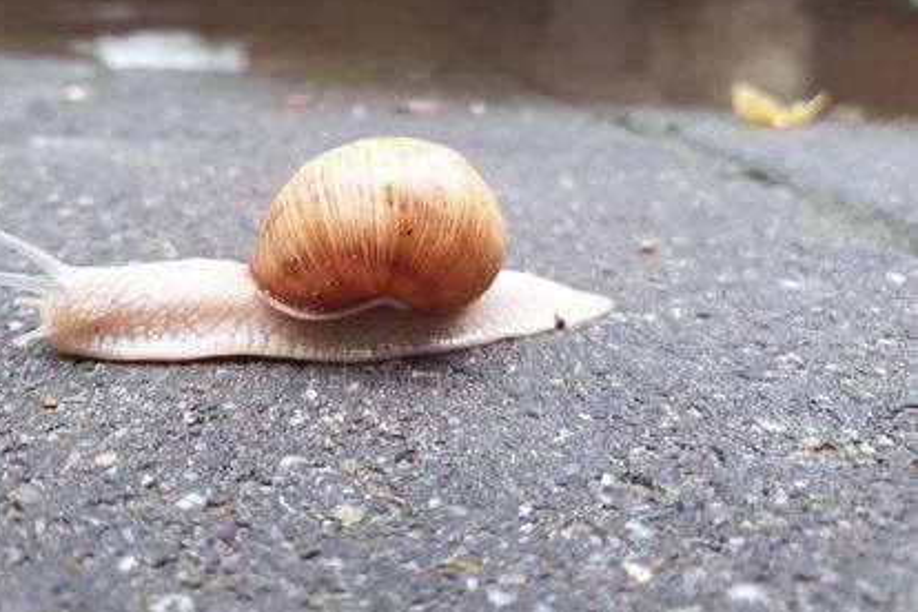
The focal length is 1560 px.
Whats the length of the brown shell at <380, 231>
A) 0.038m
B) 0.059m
A
